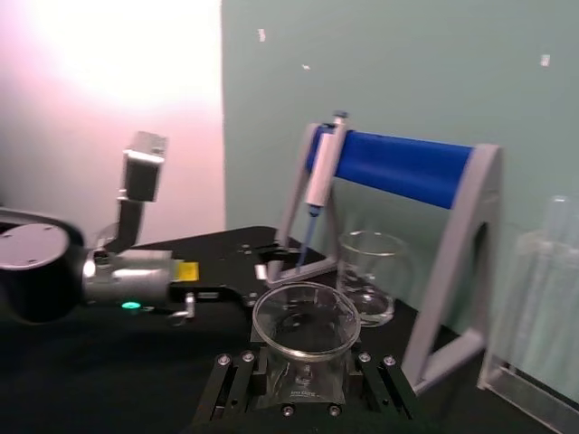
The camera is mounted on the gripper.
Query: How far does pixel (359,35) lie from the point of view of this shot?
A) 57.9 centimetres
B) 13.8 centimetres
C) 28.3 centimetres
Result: A
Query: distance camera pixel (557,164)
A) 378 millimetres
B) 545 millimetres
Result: A
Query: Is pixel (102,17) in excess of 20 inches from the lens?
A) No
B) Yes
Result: B
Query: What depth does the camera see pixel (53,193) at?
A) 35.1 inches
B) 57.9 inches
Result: A
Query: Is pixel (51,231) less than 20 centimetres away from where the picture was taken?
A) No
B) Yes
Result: A
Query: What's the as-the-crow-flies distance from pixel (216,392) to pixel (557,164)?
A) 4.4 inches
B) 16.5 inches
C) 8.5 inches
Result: B
